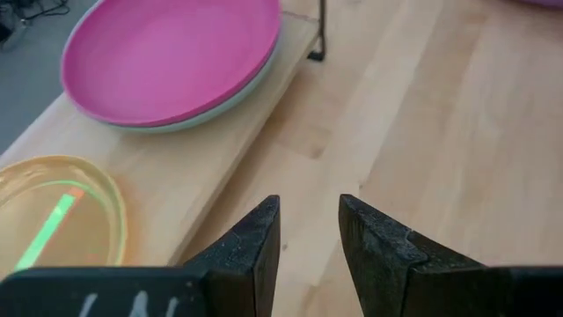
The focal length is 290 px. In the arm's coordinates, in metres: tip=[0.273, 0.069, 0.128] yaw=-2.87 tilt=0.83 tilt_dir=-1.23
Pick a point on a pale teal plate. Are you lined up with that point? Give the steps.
Pale teal plate: pixel (200, 119)
Where the gripper would land if lowered vertically: (309, 261)
Error right in the image ≈ -0.077 m
Error up in the image ≈ 0.090 m
Image right, in the arm's axes = (cos(yaw), sin(yaw)) = (cos(-2.87), sin(-2.87)) = (-0.963, -0.268)
Image up, in the arm's axes = (-sin(yaw), cos(yaw)) = (0.268, -0.963)
Move = error right × image right + error up × image up = -0.077 × (-0.963, -0.268) + 0.090 × (0.268, -0.963) = (0.098, -0.066) m
New position = tip + move = (0.273, 0.069) + (0.098, -0.066) = (0.371, 0.003) m
Length of the move = √(0.098² + (-0.066)²) = 0.118 m
Lined up (within 0.02 m)? 0.118 ≥ 0.02, so no
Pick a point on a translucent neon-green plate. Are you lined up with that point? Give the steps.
Translucent neon-green plate: pixel (63, 224)
Where the gripper would land if lowered vertically: (309, 261)
Error right in the image ≈ -0.183 m
Error up in the image ≈ 0.021 m
Image right, in the arm's axes = (cos(yaw), sin(yaw)) = (cos(-2.87), sin(-2.87)) = (-0.963, -0.268)
Image up, in the arm's axes = (-sin(yaw), cos(yaw)) = (0.268, -0.963)
Move = error right × image right + error up × image up = -0.183 × (-0.963, -0.268) + 0.021 × (0.268, -0.963) = (0.182, 0.029) m
New position = tip + move = (0.273, 0.069) + (0.182, 0.029) = (0.455, 0.098) m
Length of the move = √(0.182² + 0.029²) = 0.184 m
Lined up (within 0.02 m)? 0.184 ≥ 0.02, so no
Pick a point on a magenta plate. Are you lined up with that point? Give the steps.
Magenta plate: pixel (163, 56)
Where the gripper would land if lowered vertically: (309, 261)
Error right in the image ≈ -0.125 m
Error up in the image ≈ 0.167 m
Image right, in the arm's axes = (cos(yaw), sin(yaw)) = (cos(-2.87), sin(-2.87)) = (-0.963, -0.268)
Image up, in the arm's axes = (-sin(yaw), cos(yaw)) = (0.268, -0.963)
Move = error right × image right + error up × image up = -0.125 × (-0.963, -0.268) + 0.167 × (0.268, -0.963) = (0.165, -0.127) m
New position = tip + move = (0.273, 0.069) + (0.165, -0.127) = (0.438, -0.058) m
Length of the move = √(0.165² + (-0.127)²) = 0.208 m
Lined up (within 0.02 m)? 0.208 ≥ 0.02, so no
